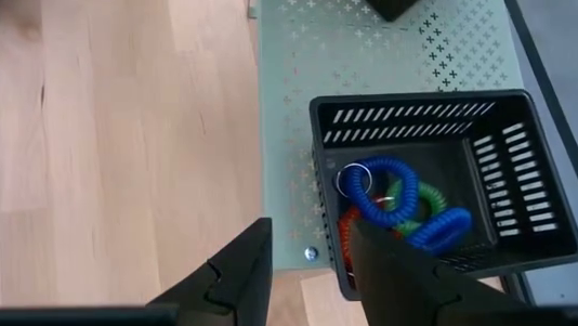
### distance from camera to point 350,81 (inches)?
10.9

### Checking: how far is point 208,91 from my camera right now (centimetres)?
41.5

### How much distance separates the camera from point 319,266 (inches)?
9.0

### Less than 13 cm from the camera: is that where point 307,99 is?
No.

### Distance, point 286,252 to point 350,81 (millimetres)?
139

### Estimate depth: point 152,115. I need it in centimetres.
39.3

